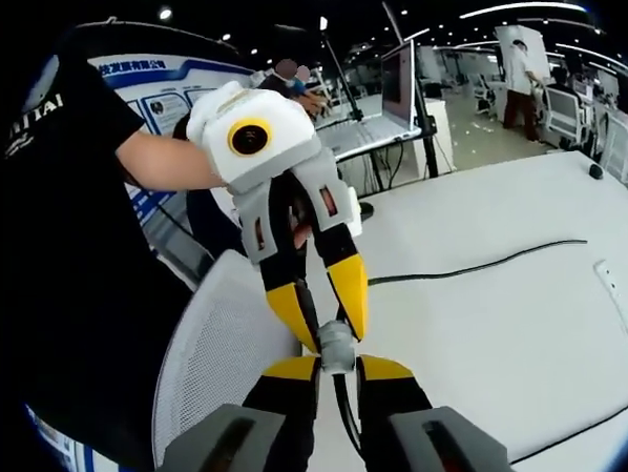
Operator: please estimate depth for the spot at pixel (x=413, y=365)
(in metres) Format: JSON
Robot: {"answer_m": 0.237}
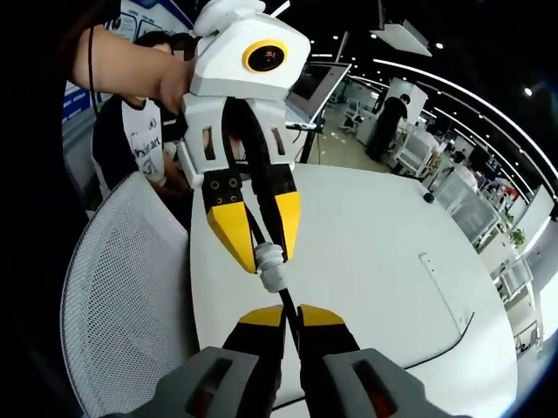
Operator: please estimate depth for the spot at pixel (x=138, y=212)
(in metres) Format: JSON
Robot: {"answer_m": 0.214}
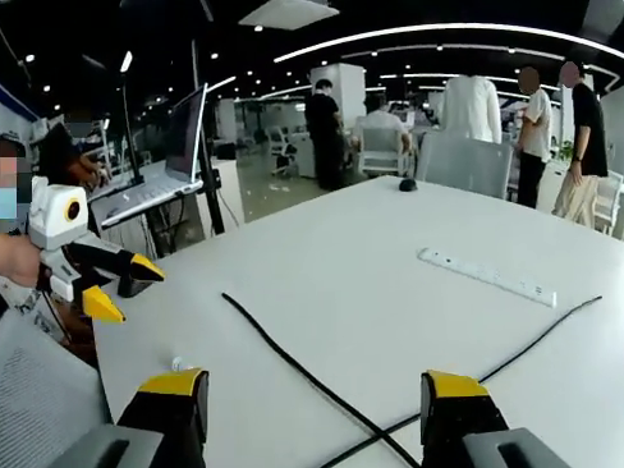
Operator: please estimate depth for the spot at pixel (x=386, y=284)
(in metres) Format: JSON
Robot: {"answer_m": 0.448}
